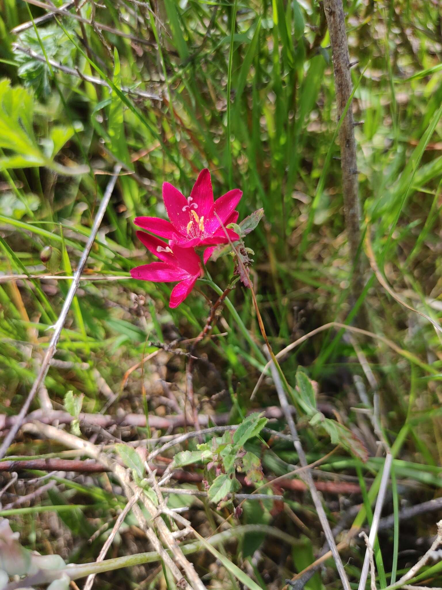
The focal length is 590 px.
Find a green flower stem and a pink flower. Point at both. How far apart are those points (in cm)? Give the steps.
Green flower stem: at (238, 321), depth ≈ 27.7 cm
Pink flower: at (195, 216), depth ≈ 28.4 cm
Difference in the image plane ≈ 5.5 cm
Depth difference = 28.4 - 27.7 = 0.7 cm
Straight-line distance = √(difference in the image plane² + depth difference²) = √(5.5² + 0.7²) = 5.5 cm
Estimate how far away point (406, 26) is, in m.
0.36
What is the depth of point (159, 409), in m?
0.35
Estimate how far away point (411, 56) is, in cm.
37.0
